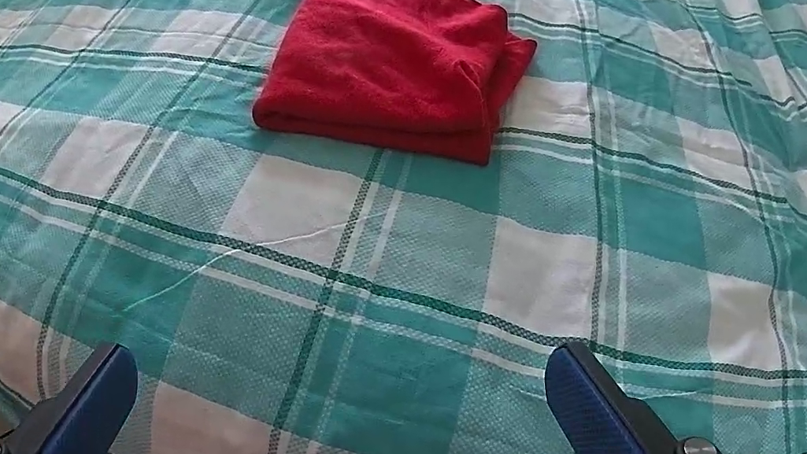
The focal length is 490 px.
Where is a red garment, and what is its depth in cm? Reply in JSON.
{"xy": [394, 71], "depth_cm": 36.4}
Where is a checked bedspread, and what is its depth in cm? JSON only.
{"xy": [646, 178], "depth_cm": 33.0}
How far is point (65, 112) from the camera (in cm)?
38.6
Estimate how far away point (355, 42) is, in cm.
37.6
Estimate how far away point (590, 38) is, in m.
0.435
